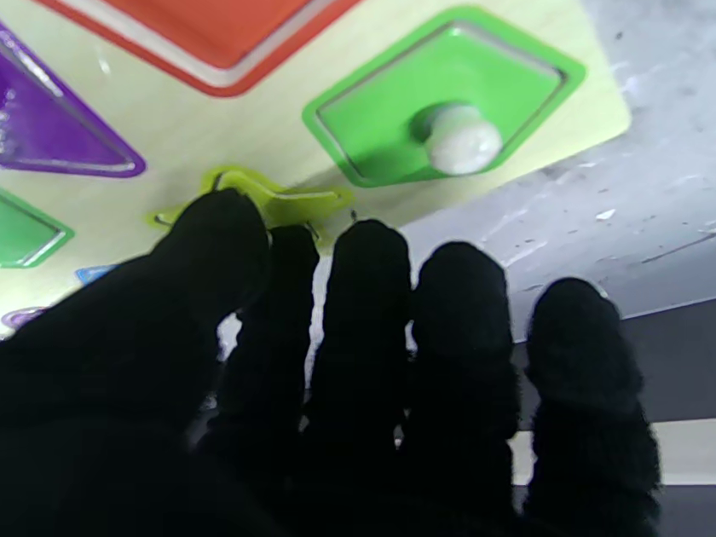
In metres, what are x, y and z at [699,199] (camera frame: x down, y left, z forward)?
(-0.023, -0.116, 0.174)

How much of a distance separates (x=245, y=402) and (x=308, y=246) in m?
0.044

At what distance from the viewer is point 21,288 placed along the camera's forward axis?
5.63 inches

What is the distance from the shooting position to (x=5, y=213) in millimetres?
102

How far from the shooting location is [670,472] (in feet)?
1.064

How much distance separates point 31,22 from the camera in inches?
2.36

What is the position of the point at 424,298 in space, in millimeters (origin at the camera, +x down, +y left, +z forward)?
(7, -15, 110)

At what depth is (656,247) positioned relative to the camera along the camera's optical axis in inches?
8.57

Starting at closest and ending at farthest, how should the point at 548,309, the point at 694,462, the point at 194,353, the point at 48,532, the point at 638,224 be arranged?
the point at 48,532
the point at 194,353
the point at 548,309
the point at 638,224
the point at 694,462

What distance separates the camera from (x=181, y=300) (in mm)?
67

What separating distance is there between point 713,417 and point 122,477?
36.7 cm

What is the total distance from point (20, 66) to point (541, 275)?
0.734 feet

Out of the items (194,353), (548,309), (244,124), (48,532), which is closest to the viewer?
(48,532)

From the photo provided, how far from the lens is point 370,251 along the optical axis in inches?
4.39

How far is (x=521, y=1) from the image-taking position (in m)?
0.073

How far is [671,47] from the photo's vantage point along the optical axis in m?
0.096

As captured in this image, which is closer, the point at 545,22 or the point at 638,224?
the point at 545,22

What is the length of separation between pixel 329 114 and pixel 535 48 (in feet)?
0.121

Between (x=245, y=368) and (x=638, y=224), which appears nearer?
(x=245, y=368)

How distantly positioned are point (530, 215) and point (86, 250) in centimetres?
14.3

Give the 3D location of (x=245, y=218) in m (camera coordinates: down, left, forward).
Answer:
(-0.010, 0.022, 0.088)

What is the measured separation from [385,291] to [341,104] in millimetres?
44
